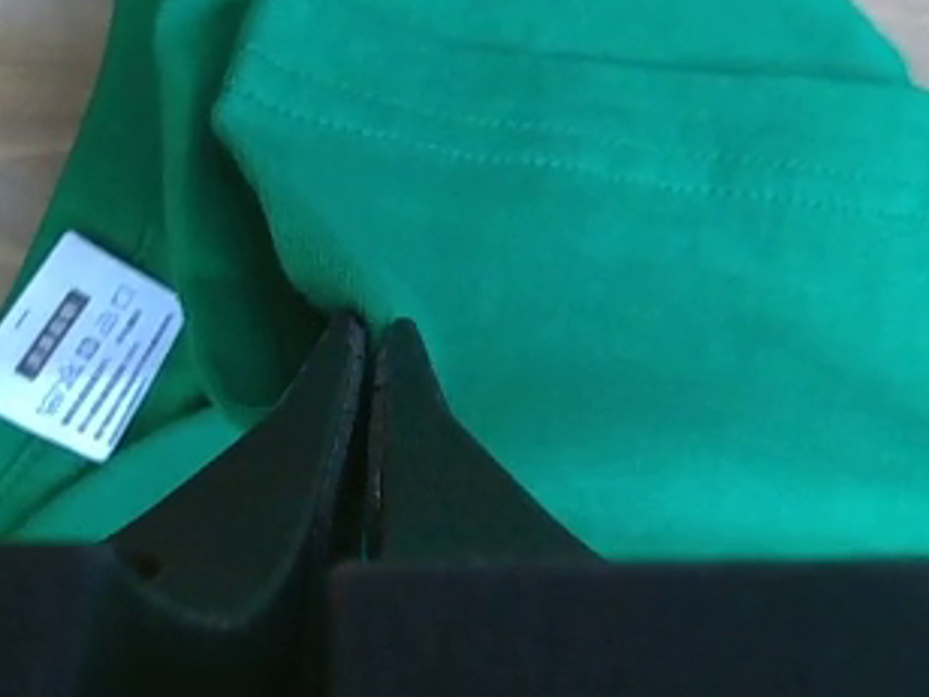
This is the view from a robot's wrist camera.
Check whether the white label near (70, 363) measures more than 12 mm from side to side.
yes
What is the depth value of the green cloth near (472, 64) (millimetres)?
217 mm
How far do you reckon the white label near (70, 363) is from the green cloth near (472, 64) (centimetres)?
8.8 cm
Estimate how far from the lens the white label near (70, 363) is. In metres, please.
0.196 m
